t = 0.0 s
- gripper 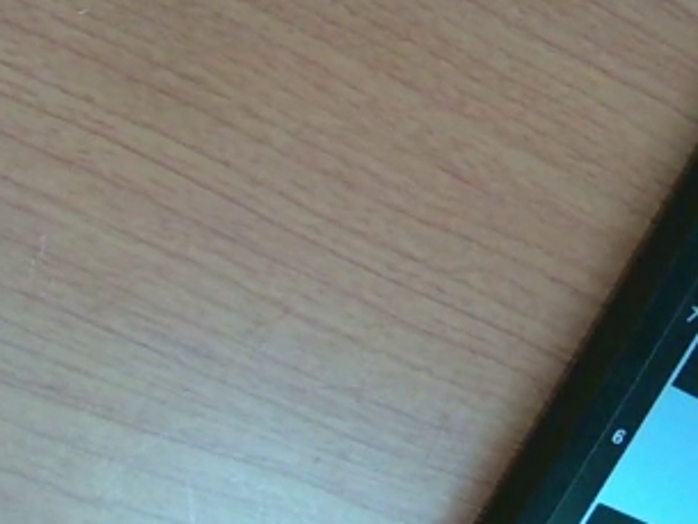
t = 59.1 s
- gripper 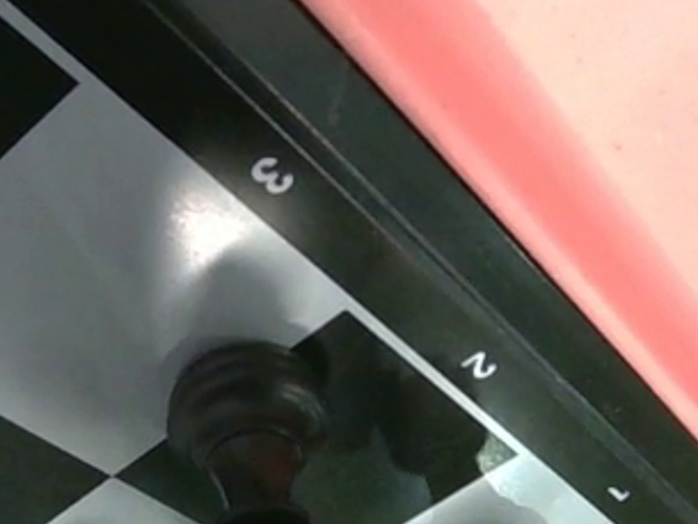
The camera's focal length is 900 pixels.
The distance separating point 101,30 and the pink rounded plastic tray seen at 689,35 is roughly 5.5cm.
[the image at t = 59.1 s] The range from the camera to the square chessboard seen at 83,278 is 7.6cm.
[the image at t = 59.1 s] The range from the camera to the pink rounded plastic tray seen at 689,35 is 8.6cm.
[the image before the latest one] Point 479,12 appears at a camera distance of 19.1cm.
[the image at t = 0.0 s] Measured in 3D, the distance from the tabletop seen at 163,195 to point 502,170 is 7.4cm.
